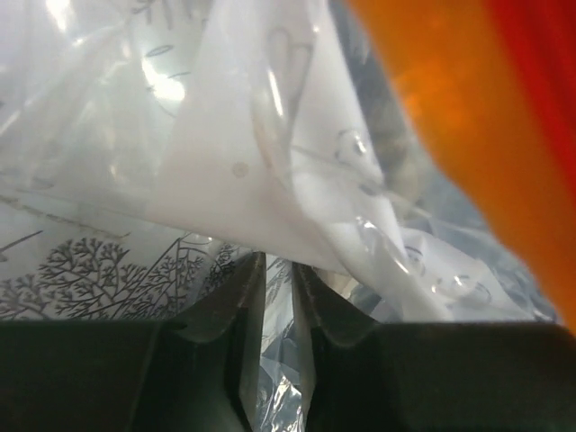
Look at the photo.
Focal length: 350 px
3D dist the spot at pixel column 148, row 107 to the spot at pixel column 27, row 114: 2.7 centimetres
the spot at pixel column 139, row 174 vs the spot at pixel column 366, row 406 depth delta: 5.1 centimetres
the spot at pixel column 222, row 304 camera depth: 8.9 centimetres
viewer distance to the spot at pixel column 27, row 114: 6.7 centimetres
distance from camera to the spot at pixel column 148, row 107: 8.7 centimetres
